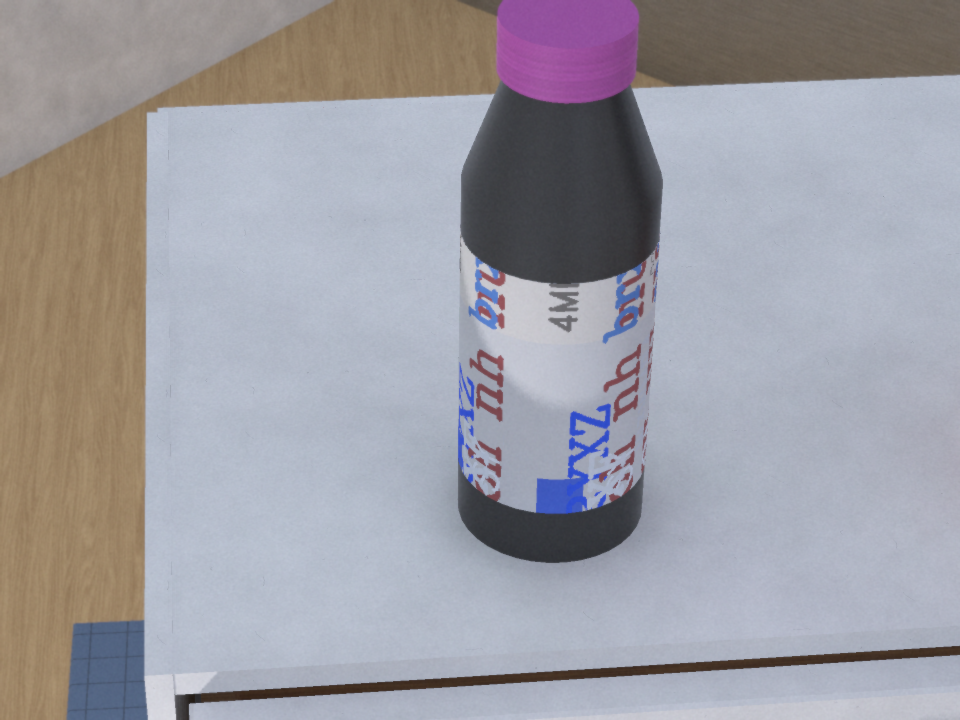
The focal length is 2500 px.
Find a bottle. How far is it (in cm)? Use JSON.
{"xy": [558, 287], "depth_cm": 54.3}
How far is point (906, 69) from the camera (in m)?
3.656
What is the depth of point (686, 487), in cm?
61.3
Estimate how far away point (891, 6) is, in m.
3.622
